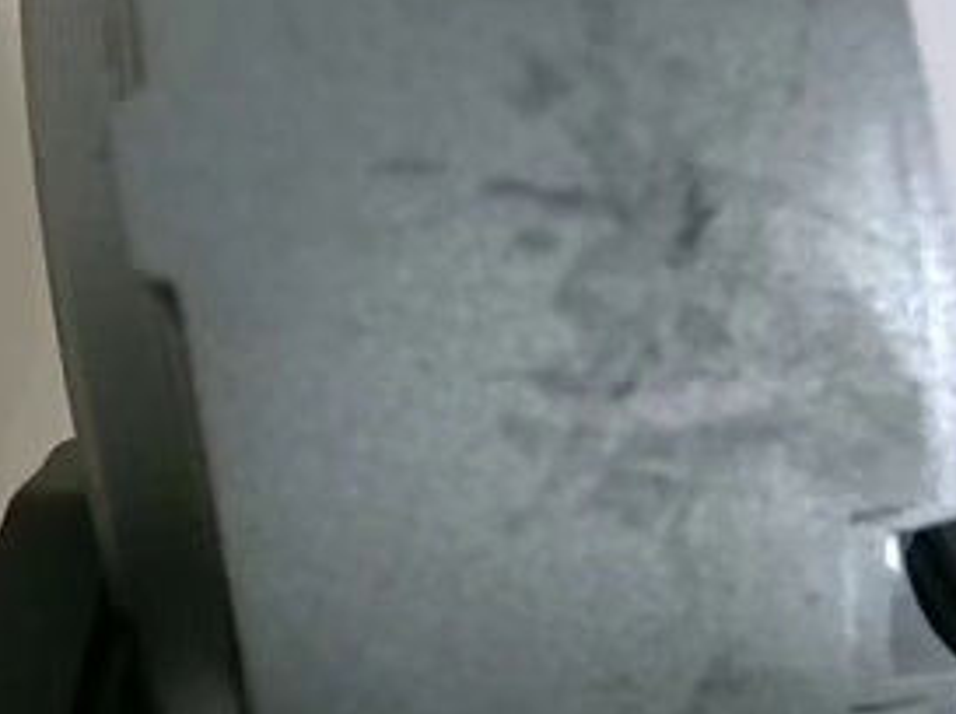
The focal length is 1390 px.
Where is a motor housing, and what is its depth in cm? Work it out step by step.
Pixel: (534, 365)
Opposite edges: (181, 316), (941, 189)
Size in pixels = √((941 - 181)² + (316 - 189)²) = 771 px
True size ≈ 3.2 cm
Distance = focal length · true size / size in pixels = 1390 · 3.2 / 771 = 5.8 cm
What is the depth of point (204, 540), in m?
0.07
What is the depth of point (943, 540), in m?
0.07
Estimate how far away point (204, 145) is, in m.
0.06
